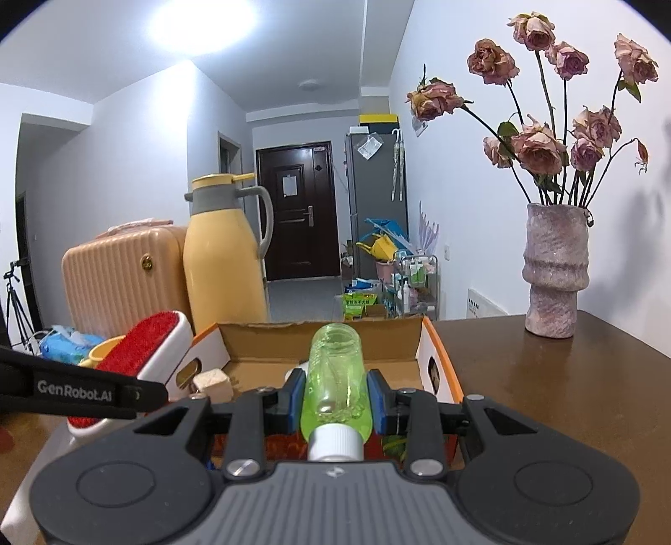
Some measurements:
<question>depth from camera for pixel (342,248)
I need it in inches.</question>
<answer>179.4</answer>
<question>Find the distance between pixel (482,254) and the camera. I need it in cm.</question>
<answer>130.0</answer>
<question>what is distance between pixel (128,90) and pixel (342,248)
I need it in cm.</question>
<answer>360.6</answer>
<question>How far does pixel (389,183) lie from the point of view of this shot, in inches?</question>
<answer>112.6</answer>
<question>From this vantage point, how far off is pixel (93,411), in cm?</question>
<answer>8.6</answer>
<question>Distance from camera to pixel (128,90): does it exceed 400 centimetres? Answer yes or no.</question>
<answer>no</answer>
